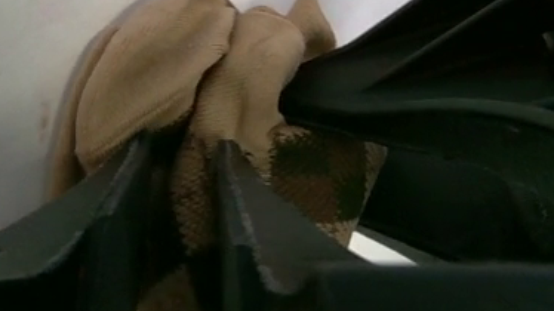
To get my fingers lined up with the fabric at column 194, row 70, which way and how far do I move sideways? 0.4cm to the right.
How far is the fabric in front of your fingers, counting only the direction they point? About 1.1cm.
